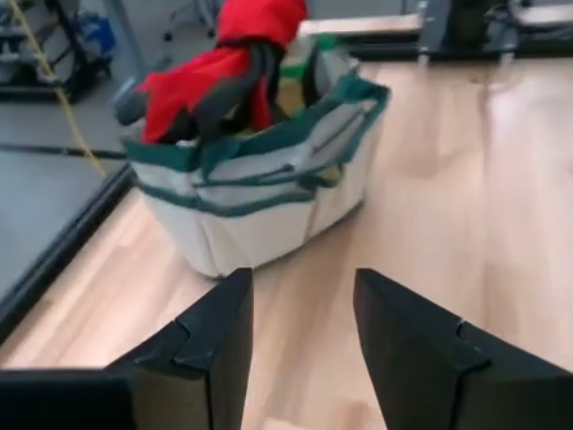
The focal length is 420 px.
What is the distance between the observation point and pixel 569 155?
43.0 cm

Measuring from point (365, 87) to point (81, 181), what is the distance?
82.22 inches

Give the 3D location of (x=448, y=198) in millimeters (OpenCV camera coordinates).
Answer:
(155, -15, 411)

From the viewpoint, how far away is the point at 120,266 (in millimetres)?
410

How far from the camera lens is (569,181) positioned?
403mm

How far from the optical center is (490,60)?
1.924ft

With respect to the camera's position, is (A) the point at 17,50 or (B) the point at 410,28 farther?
(A) the point at 17,50

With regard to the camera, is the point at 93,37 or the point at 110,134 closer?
the point at 110,134

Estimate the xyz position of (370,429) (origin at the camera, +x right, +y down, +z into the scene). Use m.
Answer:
(0.053, 0.137, 0.270)

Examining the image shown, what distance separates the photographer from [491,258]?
353mm

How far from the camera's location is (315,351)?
315mm

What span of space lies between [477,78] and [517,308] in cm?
35.9

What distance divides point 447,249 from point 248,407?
209 mm

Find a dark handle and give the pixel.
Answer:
[128, 103]

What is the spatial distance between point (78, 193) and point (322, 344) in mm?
1993

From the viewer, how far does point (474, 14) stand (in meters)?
0.569

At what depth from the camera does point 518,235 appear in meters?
0.367

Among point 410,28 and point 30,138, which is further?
point 30,138
